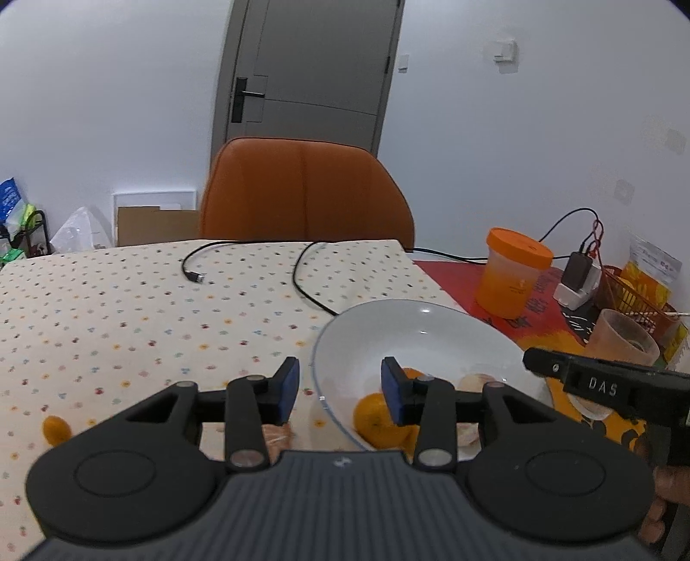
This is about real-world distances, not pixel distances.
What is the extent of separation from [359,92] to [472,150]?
0.77 metres

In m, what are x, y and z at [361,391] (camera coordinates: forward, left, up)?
(0.240, -0.014, -0.080)

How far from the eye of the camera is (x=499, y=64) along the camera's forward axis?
78.1cm

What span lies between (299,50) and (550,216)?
1.31m

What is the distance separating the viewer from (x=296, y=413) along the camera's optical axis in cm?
21.9

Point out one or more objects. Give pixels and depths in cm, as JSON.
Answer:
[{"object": "orange", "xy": [377, 417], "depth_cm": 18.1}]

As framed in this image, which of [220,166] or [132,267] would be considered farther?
[220,166]

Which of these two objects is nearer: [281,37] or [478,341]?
[478,341]

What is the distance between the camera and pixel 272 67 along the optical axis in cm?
122.4

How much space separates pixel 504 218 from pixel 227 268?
850mm

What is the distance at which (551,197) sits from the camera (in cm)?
71.9

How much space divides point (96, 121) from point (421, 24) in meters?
1.61

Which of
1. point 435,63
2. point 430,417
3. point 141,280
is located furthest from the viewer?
point 435,63

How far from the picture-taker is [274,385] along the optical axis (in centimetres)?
10.4

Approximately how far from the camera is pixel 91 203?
1208mm

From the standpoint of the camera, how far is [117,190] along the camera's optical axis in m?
1.24

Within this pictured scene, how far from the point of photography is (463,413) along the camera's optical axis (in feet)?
0.30

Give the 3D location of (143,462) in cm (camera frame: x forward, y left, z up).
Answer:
(5.0, 4.1, -3.6)
